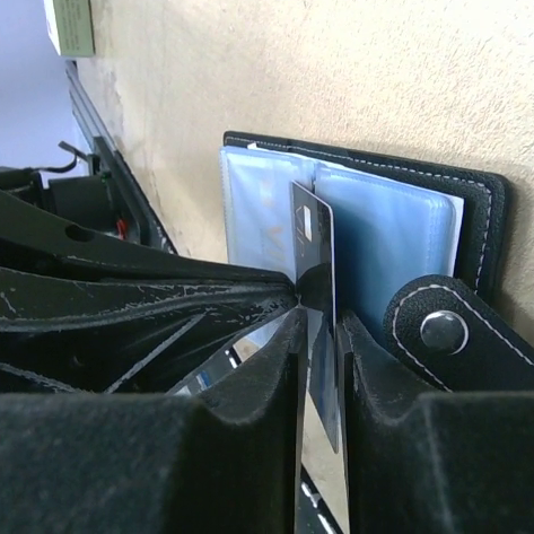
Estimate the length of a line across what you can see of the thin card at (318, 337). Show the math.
True size ≈ 8.6 cm
Edge pixels: (311, 193), (324, 428)
Size in the image = √((324 - 311)² + (428 - 193)²) = 235 px
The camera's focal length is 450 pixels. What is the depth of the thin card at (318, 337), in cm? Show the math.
Depth = focal length × true size / size in the image = 450 × 8.6 / 235 = 16.5 cm
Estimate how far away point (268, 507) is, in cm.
6.5
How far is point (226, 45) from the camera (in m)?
0.208
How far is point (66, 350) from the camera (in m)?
0.151
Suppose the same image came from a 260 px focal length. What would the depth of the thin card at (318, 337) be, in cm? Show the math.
Depth = focal length × true size / size in the image = 260 × 8.6 / 235 = 9.5 cm
